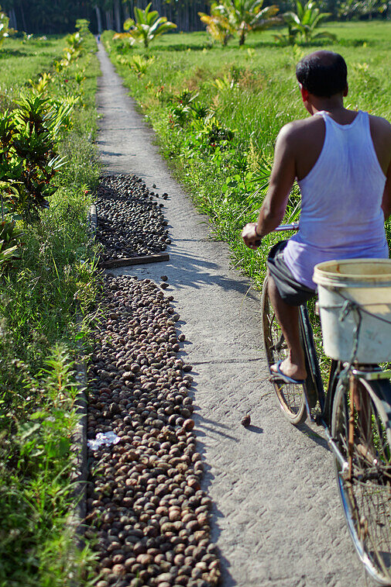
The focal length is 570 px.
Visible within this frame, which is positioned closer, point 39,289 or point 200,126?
point 39,289

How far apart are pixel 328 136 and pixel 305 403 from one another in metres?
1.50

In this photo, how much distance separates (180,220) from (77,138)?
420 centimetres

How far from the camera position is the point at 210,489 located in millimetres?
2961

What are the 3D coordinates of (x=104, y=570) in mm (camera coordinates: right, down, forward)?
(-370, 1123, 2442)

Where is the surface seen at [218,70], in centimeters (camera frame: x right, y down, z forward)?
(67, -643, 1615)

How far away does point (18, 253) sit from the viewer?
518 cm

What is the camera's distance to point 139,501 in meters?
2.87

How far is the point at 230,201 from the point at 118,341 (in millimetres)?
2948

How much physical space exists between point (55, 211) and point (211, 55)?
23183 mm

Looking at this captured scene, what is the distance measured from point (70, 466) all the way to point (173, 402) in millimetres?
913

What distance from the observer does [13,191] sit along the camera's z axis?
5.81 meters

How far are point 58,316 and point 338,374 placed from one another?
255 cm

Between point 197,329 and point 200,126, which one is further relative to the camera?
point 200,126

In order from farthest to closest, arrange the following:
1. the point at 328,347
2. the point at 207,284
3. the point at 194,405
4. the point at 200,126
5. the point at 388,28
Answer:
the point at 388,28, the point at 200,126, the point at 207,284, the point at 194,405, the point at 328,347

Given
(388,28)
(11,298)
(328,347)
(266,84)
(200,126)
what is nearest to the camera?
(328,347)

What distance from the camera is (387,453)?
2735 mm

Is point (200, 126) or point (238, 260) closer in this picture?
point (238, 260)

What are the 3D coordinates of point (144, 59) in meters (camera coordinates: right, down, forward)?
(-2.19, -10.02, 24.09)

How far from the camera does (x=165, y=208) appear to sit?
7598 millimetres

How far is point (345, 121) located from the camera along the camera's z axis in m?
2.38

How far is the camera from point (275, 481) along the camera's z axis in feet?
9.82

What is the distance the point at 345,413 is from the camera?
99.4 inches
